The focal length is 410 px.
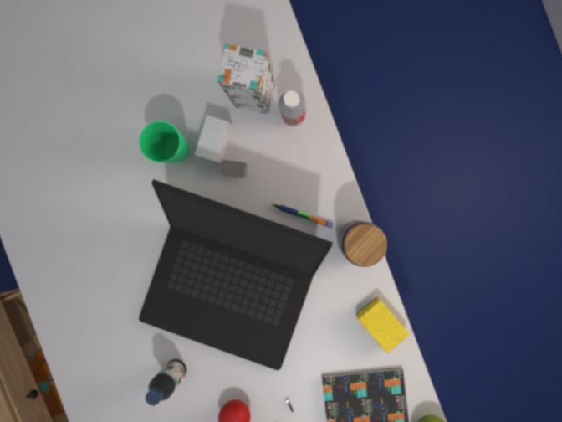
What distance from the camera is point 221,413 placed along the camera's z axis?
87.4 centimetres

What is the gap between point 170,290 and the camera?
0.918 meters

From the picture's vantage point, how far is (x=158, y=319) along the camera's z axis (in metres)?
0.920

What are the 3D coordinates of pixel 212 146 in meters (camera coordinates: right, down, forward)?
(-0.144, -0.138, 0.870)

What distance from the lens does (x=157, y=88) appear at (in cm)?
93.0

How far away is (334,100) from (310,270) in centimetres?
109.7

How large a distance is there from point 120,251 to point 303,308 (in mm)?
435

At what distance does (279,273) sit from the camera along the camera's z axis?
2.960 feet

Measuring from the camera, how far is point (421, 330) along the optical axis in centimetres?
173.7

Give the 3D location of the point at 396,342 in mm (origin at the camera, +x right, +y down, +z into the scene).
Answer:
(249, 283, 860)

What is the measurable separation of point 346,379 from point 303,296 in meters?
0.207

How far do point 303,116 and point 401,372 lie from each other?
23.60 inches

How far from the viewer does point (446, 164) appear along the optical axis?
1.728 m

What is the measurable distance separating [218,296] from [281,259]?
0.171m

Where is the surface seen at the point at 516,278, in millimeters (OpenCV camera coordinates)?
(1019, 292, 1710)

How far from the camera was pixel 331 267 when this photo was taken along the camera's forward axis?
90.7 cm

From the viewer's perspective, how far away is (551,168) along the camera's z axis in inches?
66.88

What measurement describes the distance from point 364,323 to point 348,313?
0.050m
